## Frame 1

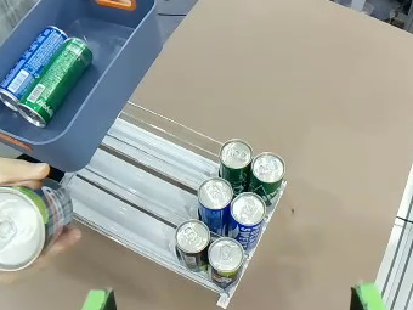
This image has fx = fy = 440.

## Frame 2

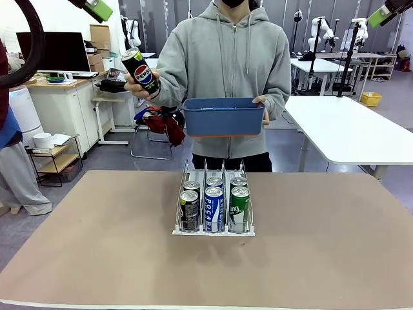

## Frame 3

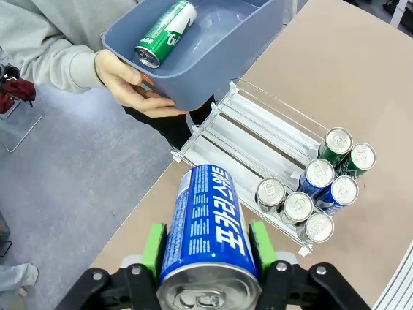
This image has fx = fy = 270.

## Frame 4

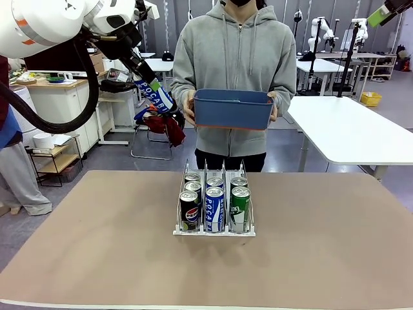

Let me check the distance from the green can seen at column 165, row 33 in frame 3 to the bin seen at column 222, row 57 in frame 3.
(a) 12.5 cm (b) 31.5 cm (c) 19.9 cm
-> (a)
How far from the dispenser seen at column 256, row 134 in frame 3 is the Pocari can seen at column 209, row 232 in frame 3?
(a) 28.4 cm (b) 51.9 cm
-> (b)
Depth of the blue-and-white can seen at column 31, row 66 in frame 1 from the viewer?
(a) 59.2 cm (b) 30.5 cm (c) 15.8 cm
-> (a)
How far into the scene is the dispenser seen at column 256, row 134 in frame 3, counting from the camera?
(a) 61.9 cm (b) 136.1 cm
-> (a)
